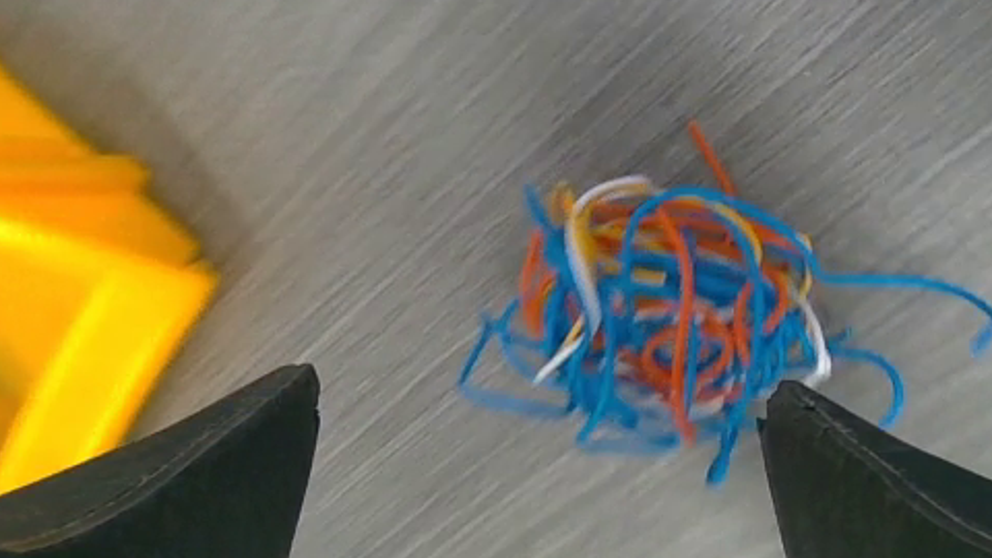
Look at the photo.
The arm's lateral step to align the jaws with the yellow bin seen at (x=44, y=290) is 18.1 cm left.
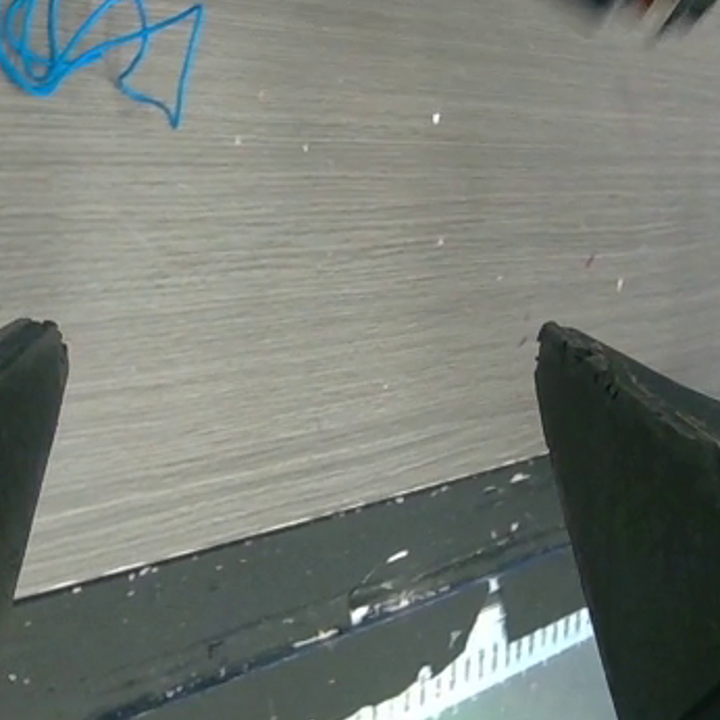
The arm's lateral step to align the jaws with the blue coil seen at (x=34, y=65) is 9.6 cm left.
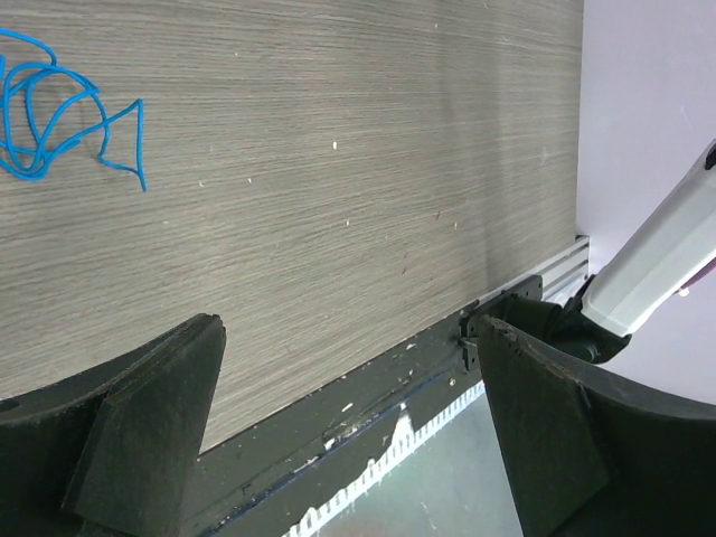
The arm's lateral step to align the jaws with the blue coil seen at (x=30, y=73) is 14.9 cm left.
